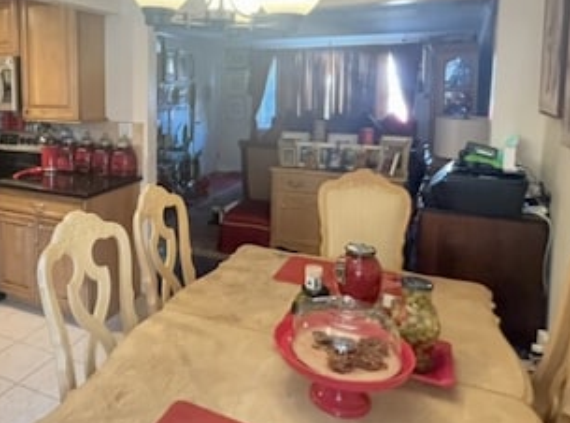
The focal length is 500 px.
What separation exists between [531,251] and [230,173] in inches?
213

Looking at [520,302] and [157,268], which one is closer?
[157,268]

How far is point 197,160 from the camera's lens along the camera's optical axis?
22.2 ft

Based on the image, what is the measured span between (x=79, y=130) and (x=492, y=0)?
2.88 m

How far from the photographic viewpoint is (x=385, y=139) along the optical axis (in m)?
4.64

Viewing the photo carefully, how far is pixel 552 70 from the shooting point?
98.7 inches

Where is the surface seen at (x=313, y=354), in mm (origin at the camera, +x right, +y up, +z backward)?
(50, -349, -1405)

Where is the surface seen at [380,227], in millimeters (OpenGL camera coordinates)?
(406, -50, -2550)

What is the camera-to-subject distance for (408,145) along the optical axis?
452 centimetres

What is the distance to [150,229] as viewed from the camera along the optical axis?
2.05 m

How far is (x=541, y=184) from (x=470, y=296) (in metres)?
1.19

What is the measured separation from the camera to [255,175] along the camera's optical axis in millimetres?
4773

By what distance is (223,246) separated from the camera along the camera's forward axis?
4.33 m

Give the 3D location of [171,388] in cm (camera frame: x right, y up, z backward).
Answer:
(-30, -44, -134)

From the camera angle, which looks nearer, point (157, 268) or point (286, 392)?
point (286, 392)

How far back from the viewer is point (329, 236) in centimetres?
256

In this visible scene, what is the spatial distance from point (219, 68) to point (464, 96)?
3.23 metres

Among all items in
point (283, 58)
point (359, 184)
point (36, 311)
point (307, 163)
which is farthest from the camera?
point (283, 58)

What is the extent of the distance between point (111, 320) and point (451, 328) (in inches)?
87.3

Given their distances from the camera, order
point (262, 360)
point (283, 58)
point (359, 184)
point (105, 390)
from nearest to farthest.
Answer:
point (105, 390)
point (262, 360)
point (359, 184)
point (283, 58)

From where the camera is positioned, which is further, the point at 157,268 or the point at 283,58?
the point at 283,58

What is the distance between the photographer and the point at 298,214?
4126 mm

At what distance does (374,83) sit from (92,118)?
428cm
